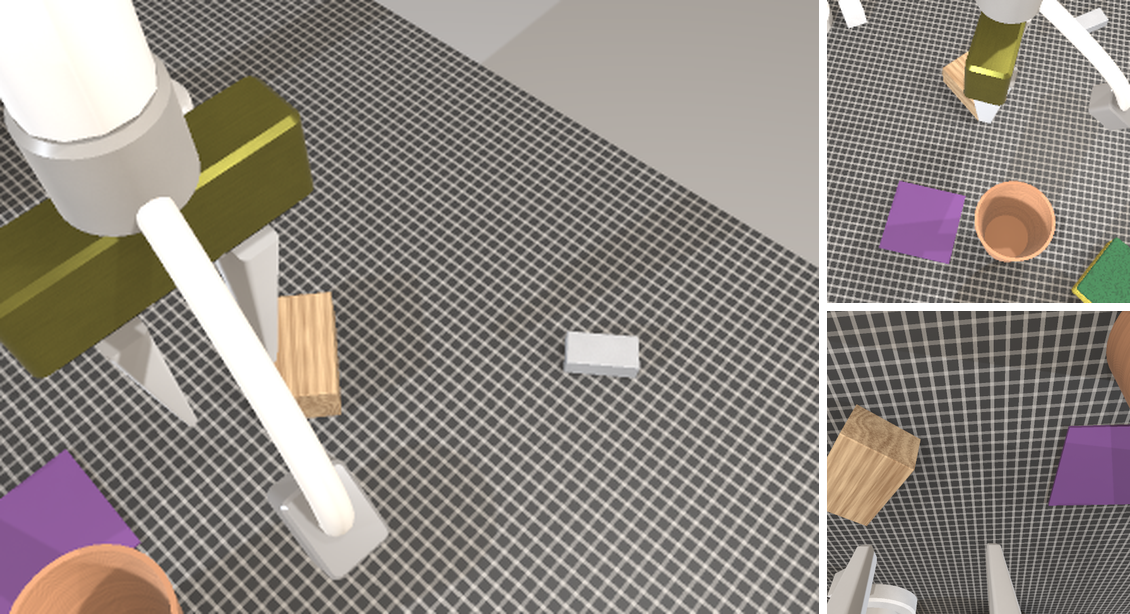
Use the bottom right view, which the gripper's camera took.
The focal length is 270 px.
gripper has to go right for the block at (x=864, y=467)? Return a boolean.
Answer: False
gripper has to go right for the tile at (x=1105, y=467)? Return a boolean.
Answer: True
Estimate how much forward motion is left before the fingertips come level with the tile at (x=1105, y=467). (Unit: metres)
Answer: Roughly 0.091 metres.
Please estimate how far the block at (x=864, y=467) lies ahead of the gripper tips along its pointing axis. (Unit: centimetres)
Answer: 6.3 centimetres.
